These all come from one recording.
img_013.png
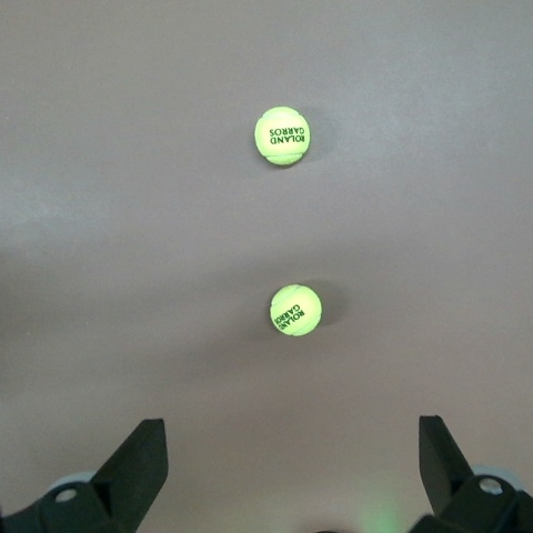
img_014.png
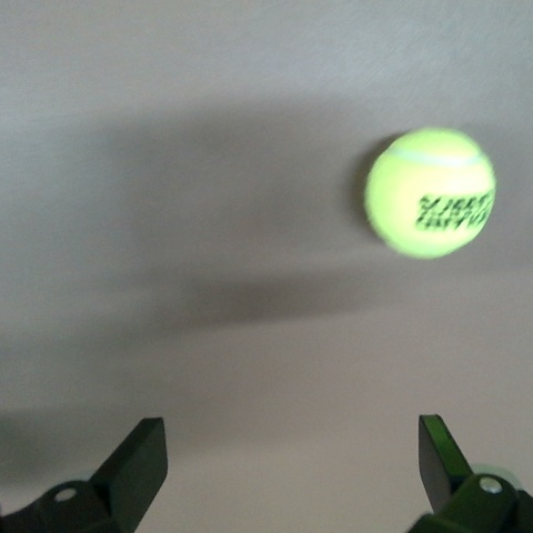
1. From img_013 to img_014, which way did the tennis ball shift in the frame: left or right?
right
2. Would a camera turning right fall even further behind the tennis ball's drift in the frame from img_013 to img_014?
no
